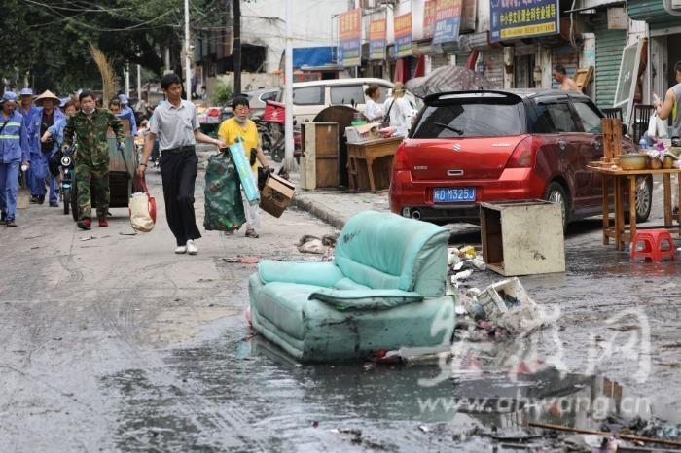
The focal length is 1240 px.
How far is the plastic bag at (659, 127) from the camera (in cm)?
1521.1
